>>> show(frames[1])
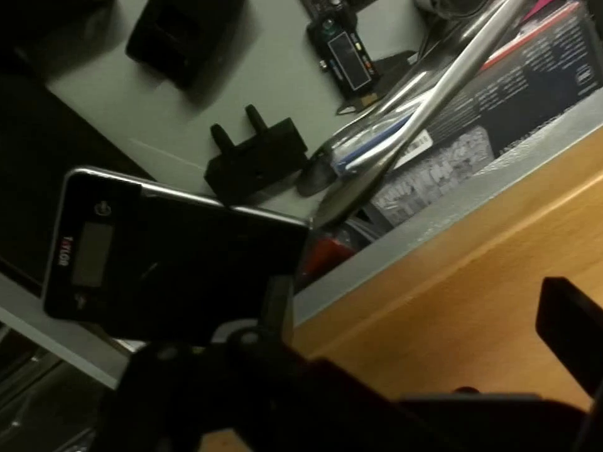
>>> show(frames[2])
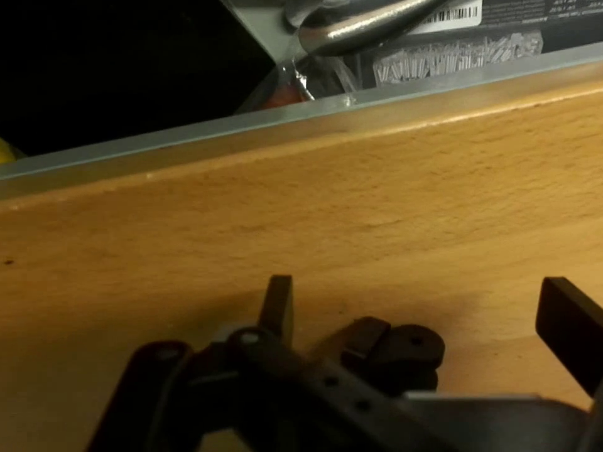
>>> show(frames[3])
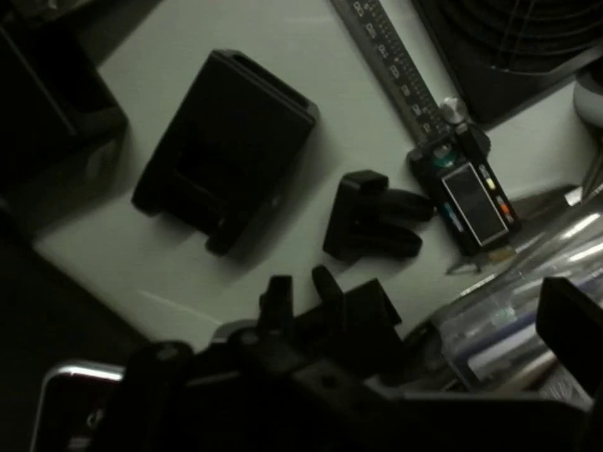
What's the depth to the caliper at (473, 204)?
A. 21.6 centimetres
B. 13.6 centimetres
A.
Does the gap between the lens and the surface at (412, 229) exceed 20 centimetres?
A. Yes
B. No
A.
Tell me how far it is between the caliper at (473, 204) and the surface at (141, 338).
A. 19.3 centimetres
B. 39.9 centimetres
A.
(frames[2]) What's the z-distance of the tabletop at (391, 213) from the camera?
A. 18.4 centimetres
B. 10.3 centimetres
A.
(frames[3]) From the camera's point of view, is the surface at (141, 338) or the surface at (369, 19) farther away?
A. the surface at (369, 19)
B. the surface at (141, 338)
B.
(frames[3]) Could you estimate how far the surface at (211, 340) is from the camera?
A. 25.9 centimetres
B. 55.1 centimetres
A.
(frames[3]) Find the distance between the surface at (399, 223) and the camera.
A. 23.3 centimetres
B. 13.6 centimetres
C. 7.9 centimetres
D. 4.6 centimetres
A.
